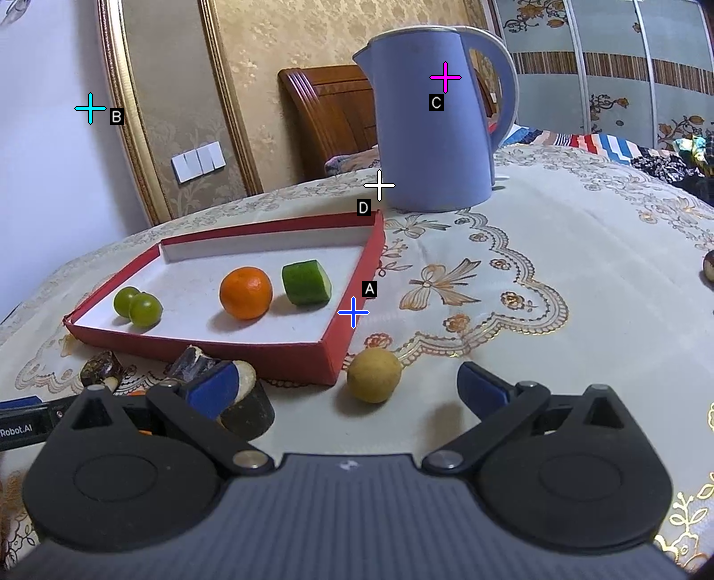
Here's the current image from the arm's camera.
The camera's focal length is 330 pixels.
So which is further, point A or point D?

point D

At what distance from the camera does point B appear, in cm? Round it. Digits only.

70

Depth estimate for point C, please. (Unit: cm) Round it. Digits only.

32

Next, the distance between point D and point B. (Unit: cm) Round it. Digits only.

96

